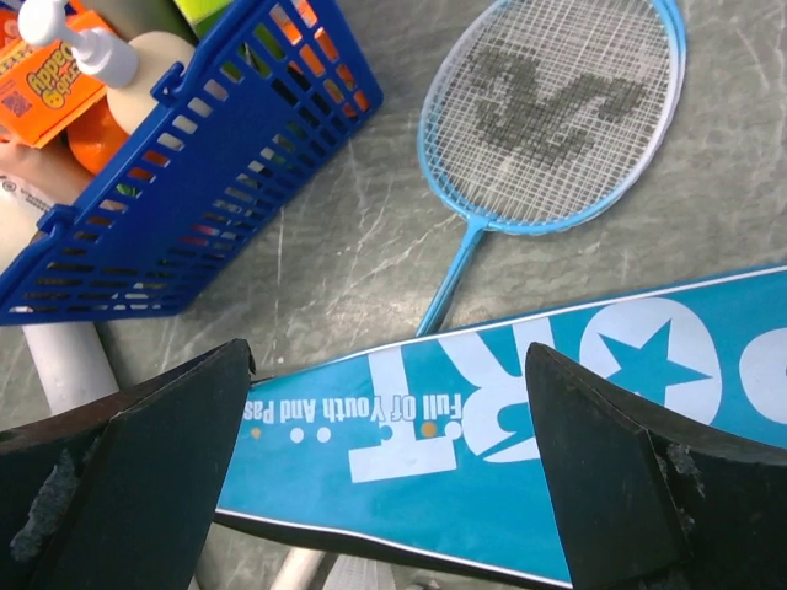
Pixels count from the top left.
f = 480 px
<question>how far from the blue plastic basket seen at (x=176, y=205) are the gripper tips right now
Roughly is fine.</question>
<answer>0.31 m.</answer>
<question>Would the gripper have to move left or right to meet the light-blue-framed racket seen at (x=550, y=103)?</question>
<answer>Right.</answer>
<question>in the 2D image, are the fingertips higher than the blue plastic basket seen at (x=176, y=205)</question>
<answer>No.</answer>
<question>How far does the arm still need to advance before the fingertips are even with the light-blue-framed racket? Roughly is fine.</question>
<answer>0.30 m.</answer>
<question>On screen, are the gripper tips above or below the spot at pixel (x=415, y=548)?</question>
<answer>Above.</answer>
